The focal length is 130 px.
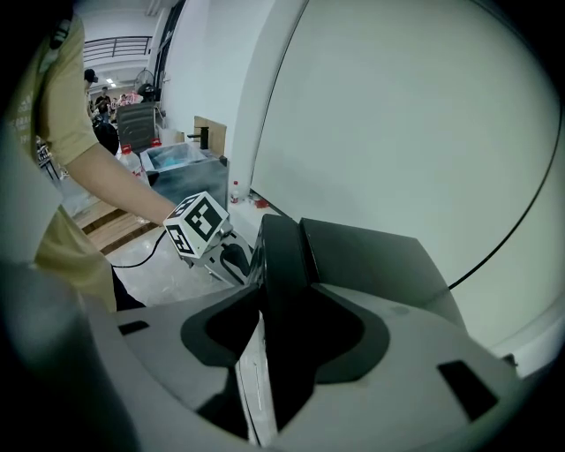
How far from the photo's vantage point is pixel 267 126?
834 millimetres

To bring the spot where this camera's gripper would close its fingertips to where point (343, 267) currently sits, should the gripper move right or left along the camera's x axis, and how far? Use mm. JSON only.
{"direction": "right", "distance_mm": 67}

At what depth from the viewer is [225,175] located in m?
0.919

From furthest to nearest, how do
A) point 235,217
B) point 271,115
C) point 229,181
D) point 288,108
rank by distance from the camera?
point 235,217, point 229,181, point 271,115, point 288,108

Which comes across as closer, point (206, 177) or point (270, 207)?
point (206, 177)

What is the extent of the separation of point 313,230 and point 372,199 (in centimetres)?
69.5

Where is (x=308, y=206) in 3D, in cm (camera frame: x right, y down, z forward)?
(16.5, -10.3, 92.8)

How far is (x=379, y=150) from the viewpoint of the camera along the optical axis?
21.24 inches

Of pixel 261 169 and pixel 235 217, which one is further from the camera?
pixel 235 217

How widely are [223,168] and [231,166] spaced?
65 millimetres

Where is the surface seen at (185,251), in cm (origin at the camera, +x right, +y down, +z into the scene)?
(-15.7, 4.8, 18.0)

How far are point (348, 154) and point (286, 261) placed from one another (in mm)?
737

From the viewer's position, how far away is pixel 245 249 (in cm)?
27.7

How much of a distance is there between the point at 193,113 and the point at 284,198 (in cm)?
124.0

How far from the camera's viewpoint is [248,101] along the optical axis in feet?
2.137

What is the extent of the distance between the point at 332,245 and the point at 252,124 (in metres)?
1.002

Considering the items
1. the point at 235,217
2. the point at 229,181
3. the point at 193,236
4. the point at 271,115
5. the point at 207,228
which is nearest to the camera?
the point at 193,236

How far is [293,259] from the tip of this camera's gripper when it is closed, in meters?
0.026

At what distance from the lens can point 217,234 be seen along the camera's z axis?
0.732 ft

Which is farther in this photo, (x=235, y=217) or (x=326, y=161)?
(x=235, y=217)

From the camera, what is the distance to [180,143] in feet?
2.797

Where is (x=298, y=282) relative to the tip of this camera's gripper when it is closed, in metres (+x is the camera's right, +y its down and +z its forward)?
(0.019, -0.001, 0.001)

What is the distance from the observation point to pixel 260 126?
2.816 ft

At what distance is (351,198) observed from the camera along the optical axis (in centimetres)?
72.9

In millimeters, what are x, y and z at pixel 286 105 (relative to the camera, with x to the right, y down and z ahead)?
(8, -734, 695)

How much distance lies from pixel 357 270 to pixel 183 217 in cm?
22.4
